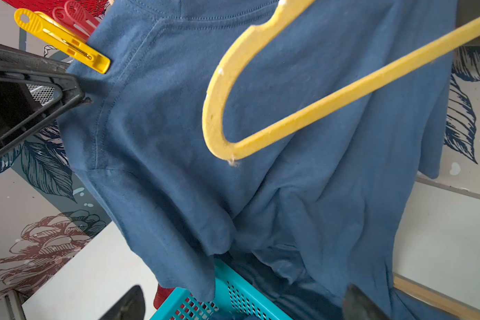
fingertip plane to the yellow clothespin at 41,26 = 12.2 centimeters
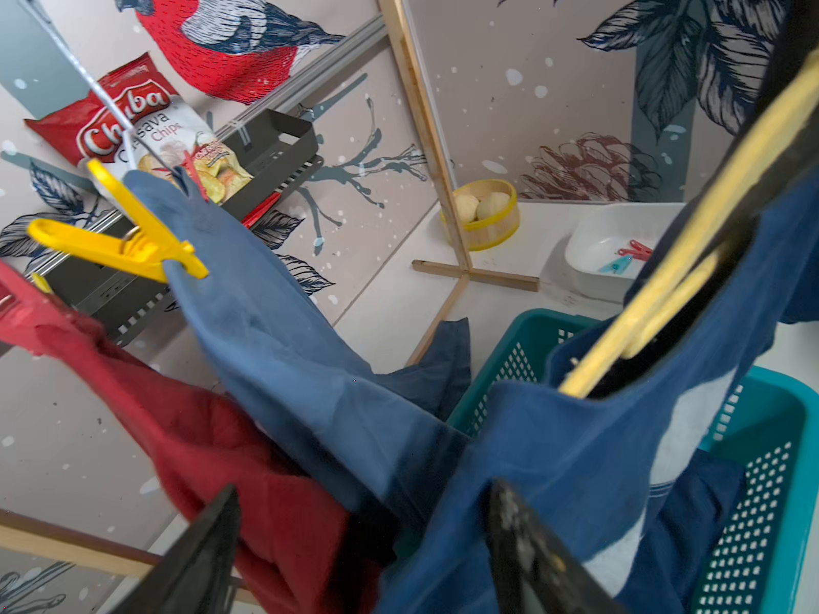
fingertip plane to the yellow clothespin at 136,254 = 5.8 centimeters
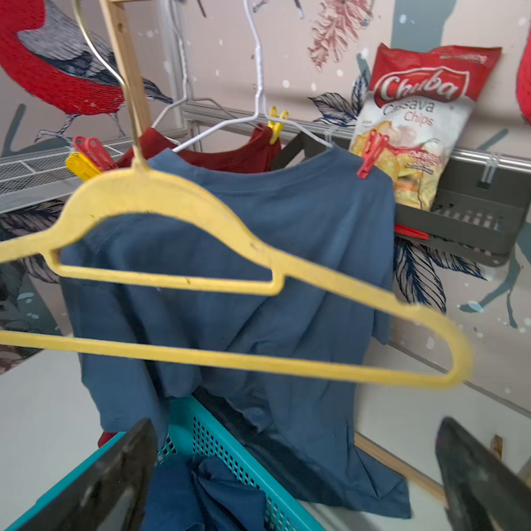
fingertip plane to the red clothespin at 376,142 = 32.9 centimeters
